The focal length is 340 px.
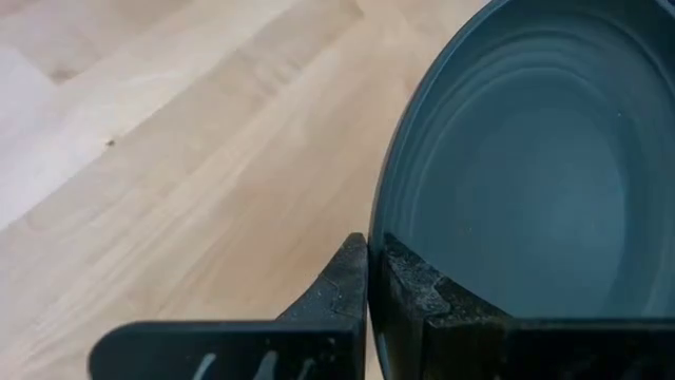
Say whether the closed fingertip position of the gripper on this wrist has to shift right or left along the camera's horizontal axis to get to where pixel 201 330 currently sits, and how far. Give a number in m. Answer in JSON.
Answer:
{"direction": "left", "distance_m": 0.024}

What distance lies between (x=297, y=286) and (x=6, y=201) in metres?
0.188

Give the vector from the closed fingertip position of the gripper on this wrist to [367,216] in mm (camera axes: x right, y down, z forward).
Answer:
(15, 2, 199)

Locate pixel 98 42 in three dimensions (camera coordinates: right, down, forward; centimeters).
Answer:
(-16.3, -10.1, 22.8)

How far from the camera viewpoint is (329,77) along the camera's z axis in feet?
1.024

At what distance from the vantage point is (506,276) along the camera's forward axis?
0.143 m

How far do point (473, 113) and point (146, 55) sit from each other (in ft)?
0.751

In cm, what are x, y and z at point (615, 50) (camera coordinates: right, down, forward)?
(11.8, -6.1, 14.4)

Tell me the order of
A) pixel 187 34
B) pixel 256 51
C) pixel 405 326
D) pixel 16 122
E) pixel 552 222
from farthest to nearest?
pixel 256 51
pixel 187 34
pixel 16 122
pixel 552 222
pixel 405 326

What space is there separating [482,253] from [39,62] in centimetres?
27.7

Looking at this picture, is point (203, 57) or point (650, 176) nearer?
point (650, 176)

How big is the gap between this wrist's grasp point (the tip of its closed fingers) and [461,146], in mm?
56

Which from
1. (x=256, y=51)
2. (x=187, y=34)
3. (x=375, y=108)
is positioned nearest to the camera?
(x=187, y=34)

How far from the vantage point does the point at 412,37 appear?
0.372m

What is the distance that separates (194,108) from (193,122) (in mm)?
11

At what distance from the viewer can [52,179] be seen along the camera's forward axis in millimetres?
205

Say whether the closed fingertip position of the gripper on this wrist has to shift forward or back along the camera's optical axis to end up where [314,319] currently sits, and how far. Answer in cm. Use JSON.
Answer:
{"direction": "back", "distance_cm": 5.2}

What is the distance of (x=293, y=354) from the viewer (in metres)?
0.036

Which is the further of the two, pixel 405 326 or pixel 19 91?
pixel 19 91

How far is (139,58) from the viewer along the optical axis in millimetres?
239

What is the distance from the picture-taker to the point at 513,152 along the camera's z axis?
13.9 cm

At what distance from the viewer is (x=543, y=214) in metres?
0.147

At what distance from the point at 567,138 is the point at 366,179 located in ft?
0.602

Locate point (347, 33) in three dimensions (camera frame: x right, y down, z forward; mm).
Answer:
(7, -155, 330)

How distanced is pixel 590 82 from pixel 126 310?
0.279 metres

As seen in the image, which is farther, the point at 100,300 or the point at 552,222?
the point at 100,300

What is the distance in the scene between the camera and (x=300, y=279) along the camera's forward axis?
0.270 metres
